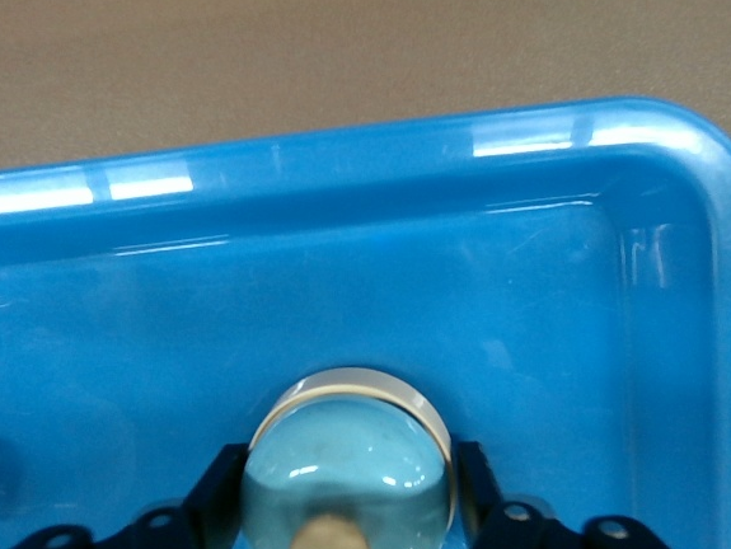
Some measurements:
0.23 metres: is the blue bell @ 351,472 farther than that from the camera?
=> nope
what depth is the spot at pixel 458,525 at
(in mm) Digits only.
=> 160
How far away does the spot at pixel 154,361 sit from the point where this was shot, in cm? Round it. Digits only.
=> 16
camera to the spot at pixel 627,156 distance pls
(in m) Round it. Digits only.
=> 0.12
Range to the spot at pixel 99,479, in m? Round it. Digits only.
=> 0.17
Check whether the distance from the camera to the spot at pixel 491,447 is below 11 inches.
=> yep
